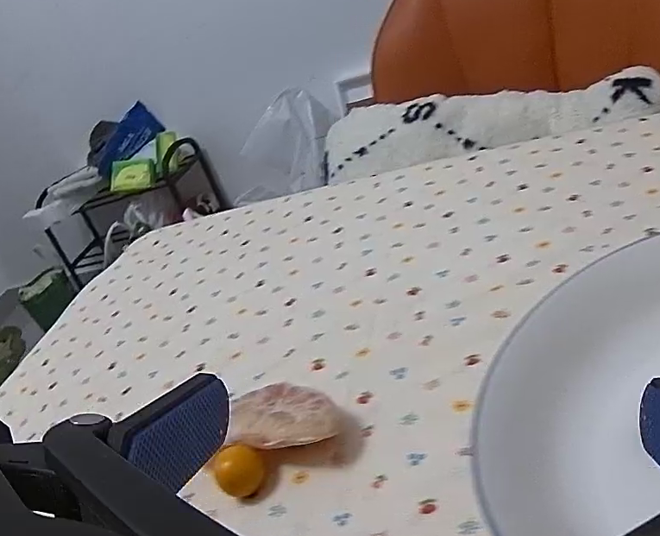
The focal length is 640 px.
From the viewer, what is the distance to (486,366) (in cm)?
30.2

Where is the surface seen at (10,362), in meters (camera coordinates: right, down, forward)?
(-1.264, 0.380, 2.299)

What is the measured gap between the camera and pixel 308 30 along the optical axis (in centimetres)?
173.7

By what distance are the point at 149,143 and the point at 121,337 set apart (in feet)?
5.27

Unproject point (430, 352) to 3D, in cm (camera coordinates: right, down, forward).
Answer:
(5.1, 4.4, 32.8)

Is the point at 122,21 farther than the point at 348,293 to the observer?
Yes

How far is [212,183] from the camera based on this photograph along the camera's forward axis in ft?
6.80

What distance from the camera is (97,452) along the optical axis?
0.08 metres

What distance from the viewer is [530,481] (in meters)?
0.21

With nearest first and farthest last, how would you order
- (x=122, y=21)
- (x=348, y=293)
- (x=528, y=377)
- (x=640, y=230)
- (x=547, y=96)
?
1. (x=528, y=377)
2. (x=640, y=230)
3. (x=348, y=293)
4. (x=547, y=96)
5. (x=122, y=21)

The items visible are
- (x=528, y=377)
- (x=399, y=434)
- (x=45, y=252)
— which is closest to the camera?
(x=528, y=377)

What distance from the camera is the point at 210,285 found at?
49.7cm

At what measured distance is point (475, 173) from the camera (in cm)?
48.2

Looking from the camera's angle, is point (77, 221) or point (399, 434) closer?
point (399, 434)

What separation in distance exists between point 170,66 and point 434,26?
1.30 metres

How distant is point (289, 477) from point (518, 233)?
0.674 feet

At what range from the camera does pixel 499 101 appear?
735mm

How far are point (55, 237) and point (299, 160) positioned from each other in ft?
3.34

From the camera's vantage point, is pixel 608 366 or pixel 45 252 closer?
pixel 608 366

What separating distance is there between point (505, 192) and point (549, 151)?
62 mm

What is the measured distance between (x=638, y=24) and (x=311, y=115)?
1.10m

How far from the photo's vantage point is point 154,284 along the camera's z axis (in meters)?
0.54

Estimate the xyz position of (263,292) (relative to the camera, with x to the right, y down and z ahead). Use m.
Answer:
(-0.047, 0.017, 0.452)
